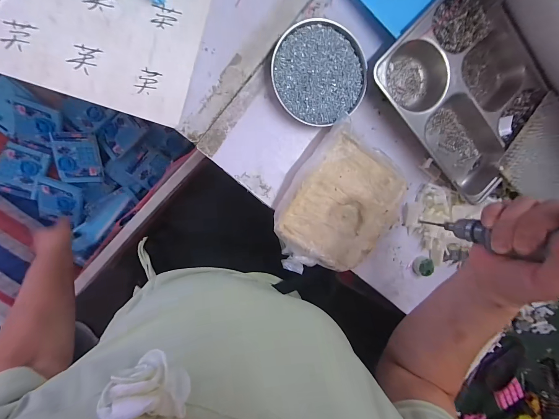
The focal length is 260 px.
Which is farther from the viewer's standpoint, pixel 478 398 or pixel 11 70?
pixel 478 398

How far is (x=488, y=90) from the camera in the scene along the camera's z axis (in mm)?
450

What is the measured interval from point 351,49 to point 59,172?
3.133 ft

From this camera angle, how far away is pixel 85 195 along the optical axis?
2.966 feet

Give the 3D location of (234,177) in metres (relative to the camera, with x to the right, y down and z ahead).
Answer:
(-0.066, -0.047, 0.389)

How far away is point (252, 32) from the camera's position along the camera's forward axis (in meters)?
0.357

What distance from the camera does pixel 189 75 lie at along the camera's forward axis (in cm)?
35.1

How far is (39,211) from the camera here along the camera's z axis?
89.4cm

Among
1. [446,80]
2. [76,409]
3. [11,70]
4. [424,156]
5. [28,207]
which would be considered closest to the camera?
[76,409]

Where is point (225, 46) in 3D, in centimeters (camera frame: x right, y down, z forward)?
(-7.3, -21.9, 35.4)

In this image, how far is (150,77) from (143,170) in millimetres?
643

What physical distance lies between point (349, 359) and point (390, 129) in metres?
0.342

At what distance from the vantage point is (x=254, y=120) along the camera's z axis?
0.383 meters

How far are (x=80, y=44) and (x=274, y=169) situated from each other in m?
0.286

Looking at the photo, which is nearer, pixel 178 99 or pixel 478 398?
pixel 178 99

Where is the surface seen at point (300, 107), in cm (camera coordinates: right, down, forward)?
(3.0, -14.6, 37.9)

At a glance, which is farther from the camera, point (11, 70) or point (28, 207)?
point (28, 207)

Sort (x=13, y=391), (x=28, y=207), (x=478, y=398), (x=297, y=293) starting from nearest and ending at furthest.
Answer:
(x=13, y=391), (x=297, y=293), (x=478, y=398), (x=28, y=207)

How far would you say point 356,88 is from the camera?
38.5 centimetres

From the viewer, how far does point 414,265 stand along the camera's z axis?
0.473 meters

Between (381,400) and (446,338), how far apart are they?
0.364 ft

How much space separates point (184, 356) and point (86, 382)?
0.070 meters

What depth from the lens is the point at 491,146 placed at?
43.0cm
